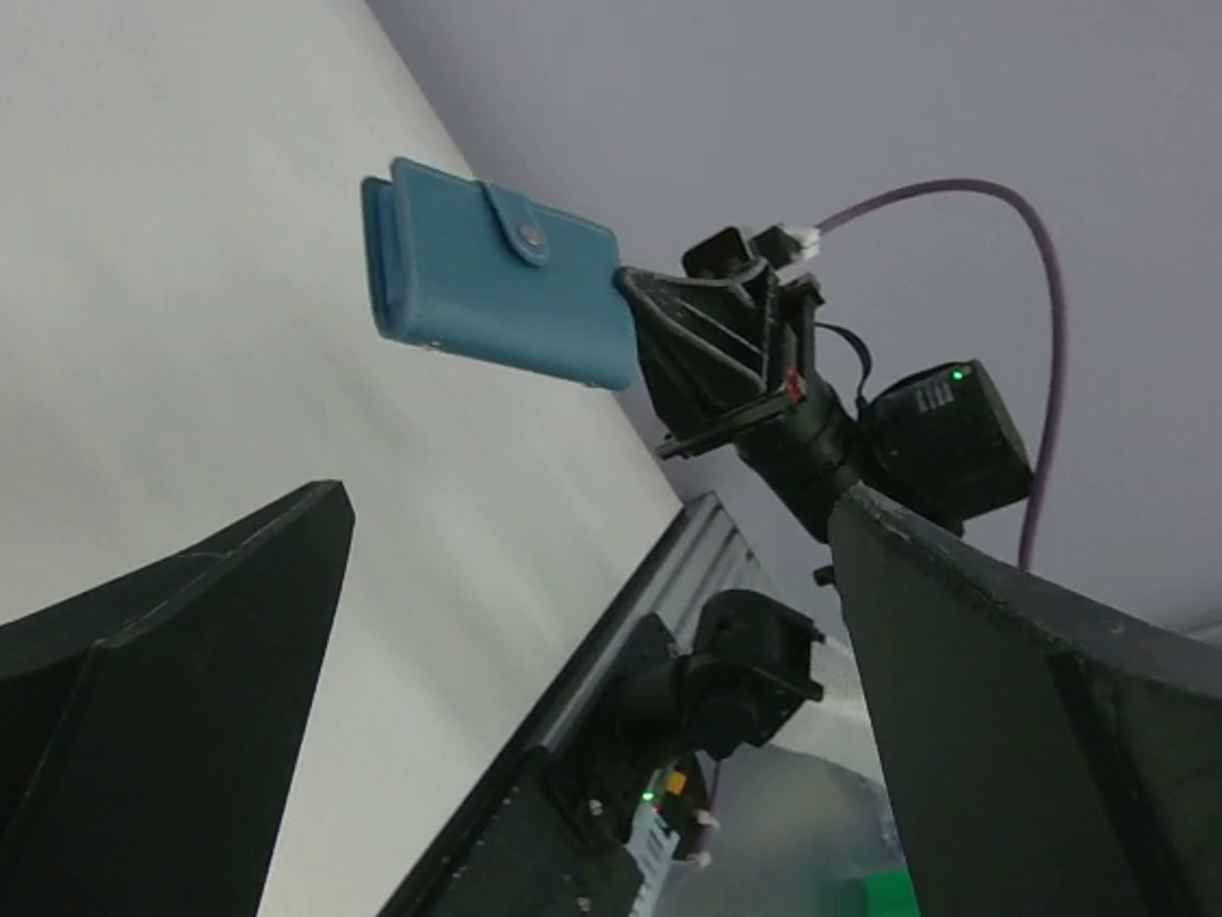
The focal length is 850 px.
I need the length of the card holder. Measure in cm. Just the number.
=> 10.6
What is the depth value of the card holder, in cm? Just the number.
=> 30.5
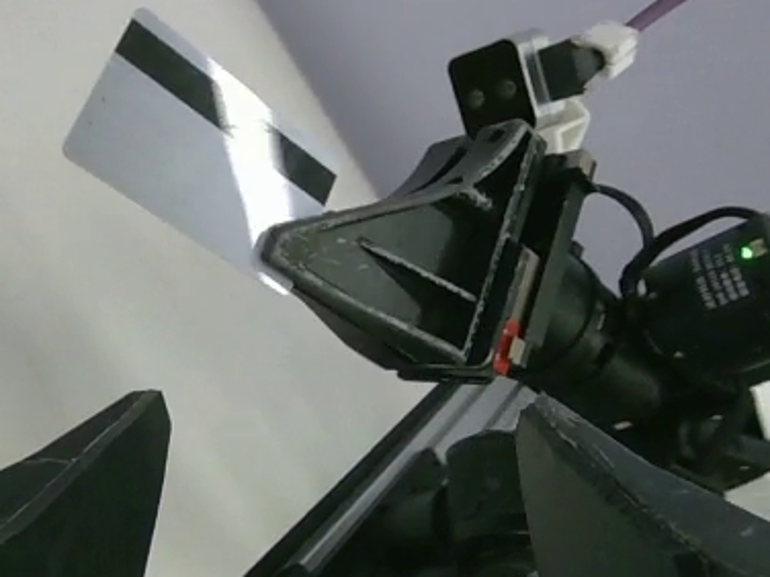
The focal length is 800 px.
I need the length of the pale credit card. Measure in cm. Just the number.
=> 7.7
What is the depth value of the pale credit card, in cm? Just the number.
=> 23.5
